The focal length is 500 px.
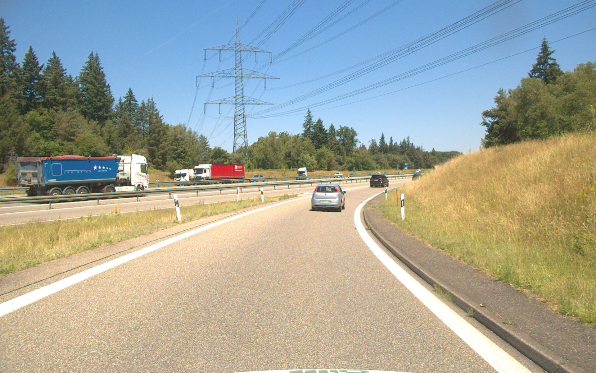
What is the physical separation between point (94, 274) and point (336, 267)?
4.41 meters

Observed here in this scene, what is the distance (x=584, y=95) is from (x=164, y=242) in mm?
63513

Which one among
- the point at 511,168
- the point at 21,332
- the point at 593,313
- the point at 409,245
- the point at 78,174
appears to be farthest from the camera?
the point at 78,174

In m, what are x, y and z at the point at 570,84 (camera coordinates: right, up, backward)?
(38.11, 13.48, -71.42)

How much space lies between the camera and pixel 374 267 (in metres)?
10.0

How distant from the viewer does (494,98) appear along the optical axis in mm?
77626

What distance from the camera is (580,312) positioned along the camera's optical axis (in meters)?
5.60

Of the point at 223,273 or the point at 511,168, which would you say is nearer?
the point at 223,273

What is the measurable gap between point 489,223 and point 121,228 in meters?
11.4

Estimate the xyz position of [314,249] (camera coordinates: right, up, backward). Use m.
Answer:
(0.29, -1.57, -12.45)

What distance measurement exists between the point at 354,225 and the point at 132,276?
13.0 meters

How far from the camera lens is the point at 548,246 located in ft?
34.8

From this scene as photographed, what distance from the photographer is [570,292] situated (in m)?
6.35

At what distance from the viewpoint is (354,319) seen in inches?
236

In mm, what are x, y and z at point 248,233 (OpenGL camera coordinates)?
(-1716, -1509, -15910)

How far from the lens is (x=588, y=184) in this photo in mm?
12304

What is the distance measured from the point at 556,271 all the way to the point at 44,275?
8131mm

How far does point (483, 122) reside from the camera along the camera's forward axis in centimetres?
7959

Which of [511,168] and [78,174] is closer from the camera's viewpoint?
[511,168]

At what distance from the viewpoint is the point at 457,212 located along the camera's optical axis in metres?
18.5

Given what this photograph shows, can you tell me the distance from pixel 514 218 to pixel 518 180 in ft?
18.3

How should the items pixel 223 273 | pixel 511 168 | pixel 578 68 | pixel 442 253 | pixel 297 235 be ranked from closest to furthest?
pixel 223 273
pixel 442 253
pixel 297 235
pixel 511 168
pixel 578 68

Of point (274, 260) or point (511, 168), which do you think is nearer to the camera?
point (274, 260)
